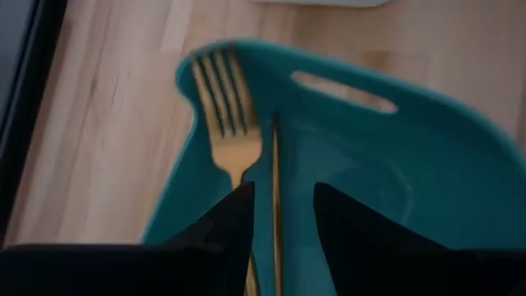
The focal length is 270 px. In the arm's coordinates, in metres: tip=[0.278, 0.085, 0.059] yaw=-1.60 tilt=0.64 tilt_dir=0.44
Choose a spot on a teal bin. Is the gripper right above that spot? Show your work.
Teal bin: at (394, 156)
Where the gripper would land: (314, 201)
Gap right in the picture ≈ 0.049 m
Gap up in the picture ≈ 0.025 m
Picture right, in the arm's axes = (cos(yaw), sin(yaw)) = (cos(-1.60), sin(-1.60)) = (-0.029, -1.000)
Picture up, in the arm's axes = (-sin(yaw), cos(yaw)) = (1.000, -0.029)
Move = gap right × picture right + gap up × picture up = 0.049 × (-0.029, -1.000) + 0.025 × (1.000, -0.029) = (0.024, -0.050) m
Goal = tip + move = (0.278, 0.085) + (0.024, -0.050) = (0.302, 0.035) m
Distance to move = √(0.024² + (-0.050)²) = 0.055 m
Lined up (within 0.02 m)? 0.055 ≥ 0.02, so no
